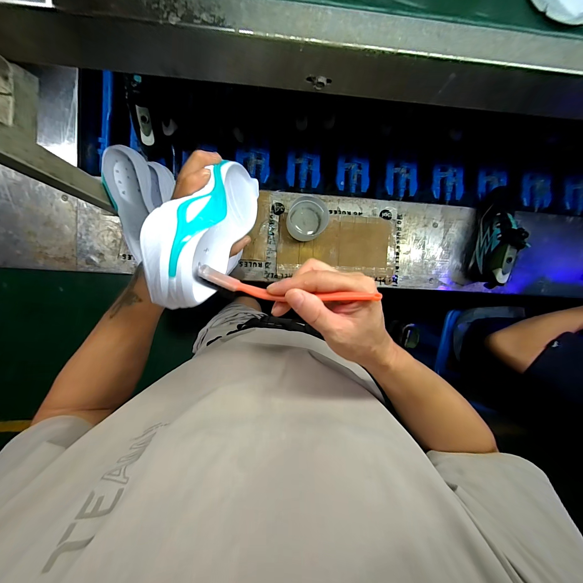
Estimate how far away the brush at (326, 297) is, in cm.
23.4
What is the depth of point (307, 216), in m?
0.575
